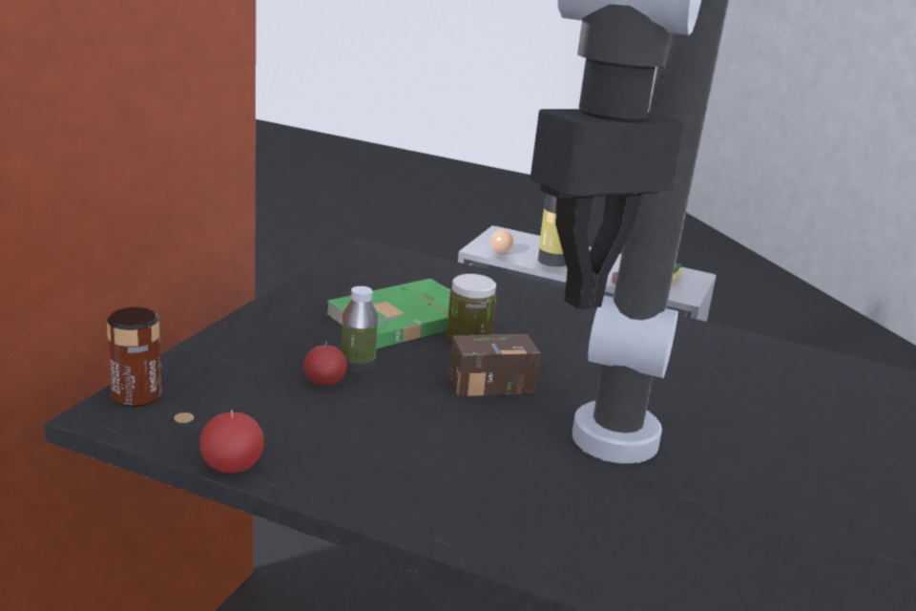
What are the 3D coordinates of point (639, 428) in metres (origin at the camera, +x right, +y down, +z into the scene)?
(0.244, 0.164, 1.352)

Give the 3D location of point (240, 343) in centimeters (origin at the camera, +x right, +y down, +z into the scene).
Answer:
(-33.6, 5.8, 156.2)

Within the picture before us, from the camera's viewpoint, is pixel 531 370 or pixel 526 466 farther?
pixel 531 370

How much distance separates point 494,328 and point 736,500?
1.786 ft

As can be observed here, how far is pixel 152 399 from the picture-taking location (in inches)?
53.86

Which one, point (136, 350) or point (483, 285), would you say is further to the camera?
point (483, 285)

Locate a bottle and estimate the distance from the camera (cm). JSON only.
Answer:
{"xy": [360, 331], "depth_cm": 148.1}

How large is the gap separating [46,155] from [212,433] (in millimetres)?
607

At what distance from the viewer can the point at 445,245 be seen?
4727 millimetres

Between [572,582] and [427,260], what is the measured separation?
95.0 cm

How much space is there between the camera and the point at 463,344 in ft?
4.830

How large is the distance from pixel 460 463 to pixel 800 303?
11.485 ft

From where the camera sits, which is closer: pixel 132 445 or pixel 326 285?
pixel 132 445

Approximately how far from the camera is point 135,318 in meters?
1.333

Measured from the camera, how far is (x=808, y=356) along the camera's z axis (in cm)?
169.8

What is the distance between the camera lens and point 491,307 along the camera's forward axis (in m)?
1.592

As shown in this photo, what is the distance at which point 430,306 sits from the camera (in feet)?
5.549

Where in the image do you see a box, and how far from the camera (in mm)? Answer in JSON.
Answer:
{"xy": [493, 365], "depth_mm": 1458}

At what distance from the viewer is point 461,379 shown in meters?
1.455
